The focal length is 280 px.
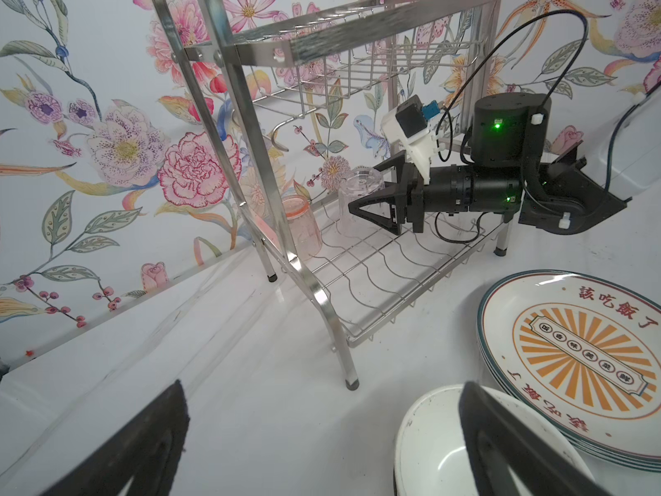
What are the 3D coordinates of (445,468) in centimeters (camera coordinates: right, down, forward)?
(9.0, 16.1, 22.5)

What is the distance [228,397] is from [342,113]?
57.6cm

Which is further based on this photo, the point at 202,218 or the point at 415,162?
the point at 202,218

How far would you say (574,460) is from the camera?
0.19 metres

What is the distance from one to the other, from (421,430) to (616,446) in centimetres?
17.1

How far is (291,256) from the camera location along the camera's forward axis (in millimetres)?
288

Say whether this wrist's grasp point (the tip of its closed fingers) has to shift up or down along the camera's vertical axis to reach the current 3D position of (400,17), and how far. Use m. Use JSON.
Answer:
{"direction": "up", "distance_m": 0.180}

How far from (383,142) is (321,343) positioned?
55.4 centimetres

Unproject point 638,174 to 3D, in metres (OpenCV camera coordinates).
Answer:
(0.275, -0.062, 0.255)

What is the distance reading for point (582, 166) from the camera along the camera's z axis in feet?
0.91

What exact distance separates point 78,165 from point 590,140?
2.203ft

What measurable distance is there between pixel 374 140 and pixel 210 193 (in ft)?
1.41

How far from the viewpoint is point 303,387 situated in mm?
350

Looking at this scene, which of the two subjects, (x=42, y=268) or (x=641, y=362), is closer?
(x=641, y=362)

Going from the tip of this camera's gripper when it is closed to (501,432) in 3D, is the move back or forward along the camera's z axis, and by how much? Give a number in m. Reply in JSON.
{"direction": "back", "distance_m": 0.019}

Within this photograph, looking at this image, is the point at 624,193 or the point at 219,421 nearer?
the point at 624,193

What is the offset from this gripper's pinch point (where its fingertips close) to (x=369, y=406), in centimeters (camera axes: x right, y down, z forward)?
(4.6, 11.9, 22.7)

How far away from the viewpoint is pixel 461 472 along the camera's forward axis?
0.23 m

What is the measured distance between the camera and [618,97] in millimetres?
579

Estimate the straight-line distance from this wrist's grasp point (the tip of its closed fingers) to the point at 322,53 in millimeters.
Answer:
158

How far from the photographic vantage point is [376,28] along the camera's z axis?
0.534 feet

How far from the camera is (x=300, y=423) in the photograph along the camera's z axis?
0.32 meters

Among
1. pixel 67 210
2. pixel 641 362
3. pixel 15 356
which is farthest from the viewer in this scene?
pixel 15 356

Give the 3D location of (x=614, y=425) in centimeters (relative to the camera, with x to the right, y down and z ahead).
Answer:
(25.3, 14.8, 26.0)

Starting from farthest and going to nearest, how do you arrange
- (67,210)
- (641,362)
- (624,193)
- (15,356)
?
1. (15,356)
2. (67,210)
3. (641,362)
4. (624,193)

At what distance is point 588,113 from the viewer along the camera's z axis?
628 millimetres

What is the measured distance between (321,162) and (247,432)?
527 mm
